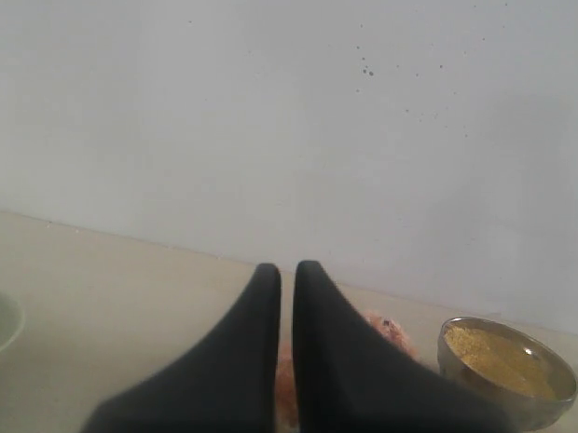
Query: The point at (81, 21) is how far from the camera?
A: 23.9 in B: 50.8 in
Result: A
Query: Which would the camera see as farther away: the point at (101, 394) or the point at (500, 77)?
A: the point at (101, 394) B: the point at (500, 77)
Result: B
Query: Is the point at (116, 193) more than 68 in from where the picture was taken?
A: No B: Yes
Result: A
